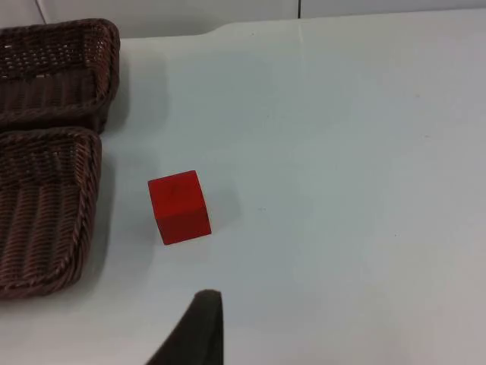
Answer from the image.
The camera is 0.38 m above the table.
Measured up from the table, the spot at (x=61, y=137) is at 0.06 m.
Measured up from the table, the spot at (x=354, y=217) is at 0.00 m.
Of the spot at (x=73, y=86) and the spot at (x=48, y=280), the spot at (x=73, y=86) is lower.
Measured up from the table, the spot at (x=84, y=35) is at 0.06 m.
